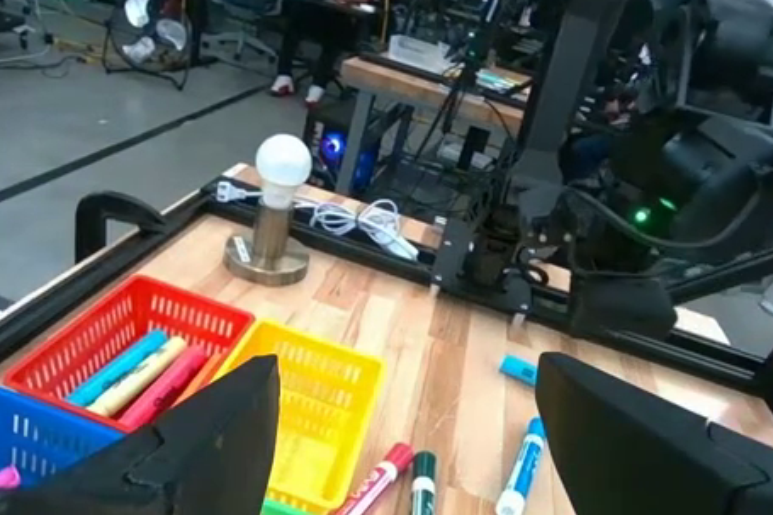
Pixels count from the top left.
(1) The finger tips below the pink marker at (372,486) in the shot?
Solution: No.
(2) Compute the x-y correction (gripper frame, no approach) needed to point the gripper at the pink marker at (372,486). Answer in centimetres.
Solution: 0.4 centimetres left, then 21.7 centimetres down.
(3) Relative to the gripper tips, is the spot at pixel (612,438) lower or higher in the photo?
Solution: Lower.
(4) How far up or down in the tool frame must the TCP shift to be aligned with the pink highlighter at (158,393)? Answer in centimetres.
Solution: 16.3 centimetres down.
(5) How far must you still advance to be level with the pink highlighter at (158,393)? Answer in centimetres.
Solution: 26.7 centimetres.
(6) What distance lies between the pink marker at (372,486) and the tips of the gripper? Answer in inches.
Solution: 12.4 inches.
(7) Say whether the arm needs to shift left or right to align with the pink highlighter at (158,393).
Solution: Left.
